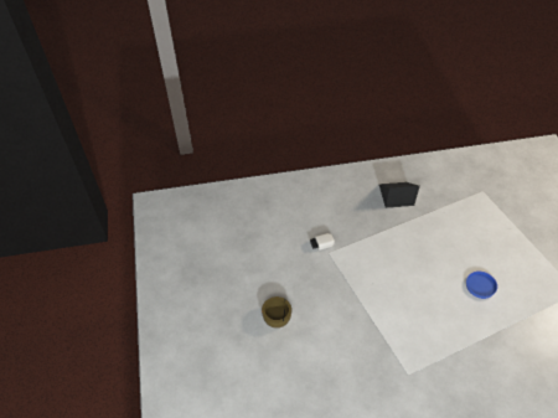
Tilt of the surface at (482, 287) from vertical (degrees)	89
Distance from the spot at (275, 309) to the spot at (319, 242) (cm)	14.7
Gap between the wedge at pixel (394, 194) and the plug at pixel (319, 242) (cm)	12.7
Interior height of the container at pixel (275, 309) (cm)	2.0
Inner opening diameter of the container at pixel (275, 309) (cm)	3.8
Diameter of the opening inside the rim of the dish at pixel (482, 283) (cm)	4.8
